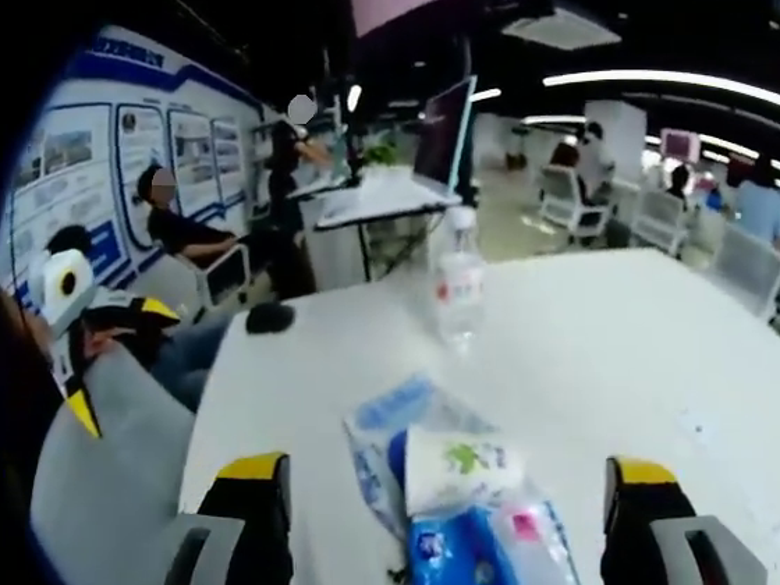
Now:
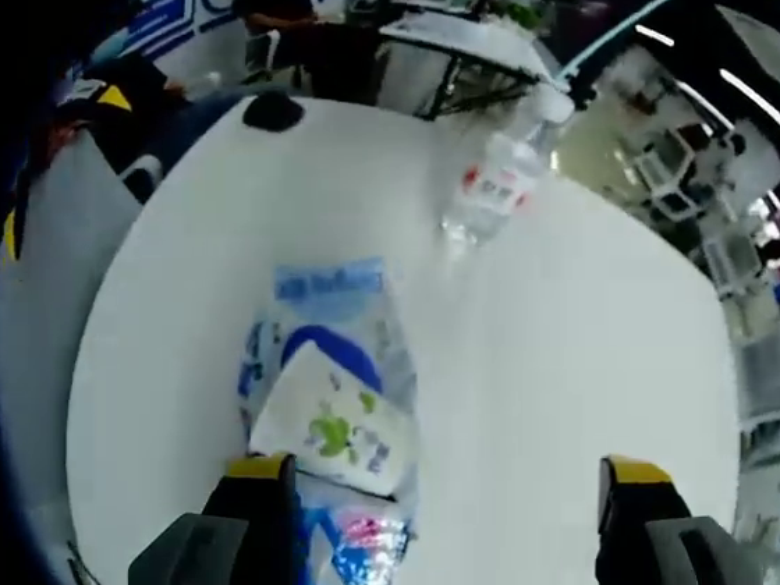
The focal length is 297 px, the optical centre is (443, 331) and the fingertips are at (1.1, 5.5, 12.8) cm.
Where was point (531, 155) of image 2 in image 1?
[469, 256]
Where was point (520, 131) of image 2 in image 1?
[452, 246]
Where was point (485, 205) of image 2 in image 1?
[462, 303]
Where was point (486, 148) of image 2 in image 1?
[442, 266]
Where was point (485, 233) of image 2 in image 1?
[474, 323]
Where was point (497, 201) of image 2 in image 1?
[467, 295]
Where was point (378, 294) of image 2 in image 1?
[433, 392]
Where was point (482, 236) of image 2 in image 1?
[474, 326]
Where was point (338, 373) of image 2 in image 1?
[443, 433]
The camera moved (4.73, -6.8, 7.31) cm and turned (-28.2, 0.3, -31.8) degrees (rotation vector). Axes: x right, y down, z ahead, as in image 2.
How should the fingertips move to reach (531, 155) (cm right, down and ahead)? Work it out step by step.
Same point in image 1: (469, 256)
Lens distortion: too large to triangulate
Depth ≈ 18.5 cm
Right of the camera ≈ 6.5 cm
Down from the camera ≈ -13.1 cm
Offset = (right, down, depth) - fingertips = (6.5, -13.1, 18.5) - (1.1, 5.5, 12.8) = (5.4, -18.6, 5.7) cm
Would the fingertips close on that exact spot? no
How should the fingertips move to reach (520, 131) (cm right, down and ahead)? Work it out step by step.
Same point in image 1: (452, 246)
Lens distortion: too large to triangulate
Depth ≈ 17.6 cm
Right of the camera ≈ 5.6 cm
Down from the camera ≈ -14.7 cm
Offset = (right, down, depth) - fingertips = (5.6, -14.7, 17.6) - (1.1, 5.5, 12.8) = (4.5, -20.2, 4.8) cm
Would the fingertips close on that exact spot? no
